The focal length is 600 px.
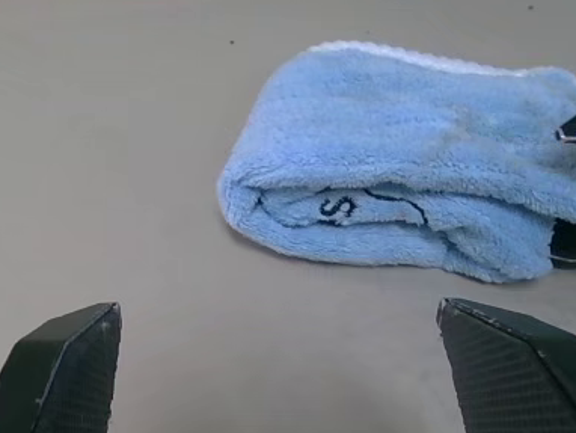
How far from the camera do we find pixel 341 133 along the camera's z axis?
0.239 metres

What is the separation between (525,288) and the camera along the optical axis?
25.1 cm

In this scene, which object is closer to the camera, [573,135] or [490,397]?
[490,397]

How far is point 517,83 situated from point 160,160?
6.50 inches

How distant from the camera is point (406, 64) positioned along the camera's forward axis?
0.286 meters

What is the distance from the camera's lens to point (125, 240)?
242 millimetres

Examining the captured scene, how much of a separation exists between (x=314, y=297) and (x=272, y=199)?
42 mm

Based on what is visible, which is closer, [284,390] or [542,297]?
[284,390]

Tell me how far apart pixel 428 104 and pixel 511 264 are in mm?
73

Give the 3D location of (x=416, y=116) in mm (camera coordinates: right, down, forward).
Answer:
(51, -39, 249)

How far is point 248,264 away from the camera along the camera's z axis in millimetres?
241

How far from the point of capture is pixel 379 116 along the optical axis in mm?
249

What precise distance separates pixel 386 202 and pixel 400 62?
0.275 ft

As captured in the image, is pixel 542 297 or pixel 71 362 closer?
pixel 71 362

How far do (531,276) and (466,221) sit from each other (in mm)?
40

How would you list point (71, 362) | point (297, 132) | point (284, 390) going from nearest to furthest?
point (71, 362) → point (284, 390) → point (297, 132)

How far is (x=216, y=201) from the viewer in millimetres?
273

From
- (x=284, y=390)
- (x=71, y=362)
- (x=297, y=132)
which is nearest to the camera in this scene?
(x=71, y=362)

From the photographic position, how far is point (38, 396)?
0.064 meters

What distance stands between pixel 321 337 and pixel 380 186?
0.207ft

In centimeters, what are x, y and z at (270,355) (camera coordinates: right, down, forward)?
(-0.6, 4.7, 19.9)

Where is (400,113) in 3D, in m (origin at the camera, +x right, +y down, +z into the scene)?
(0.045, -0.041, 0.251)

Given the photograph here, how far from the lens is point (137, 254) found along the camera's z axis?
0.236 m
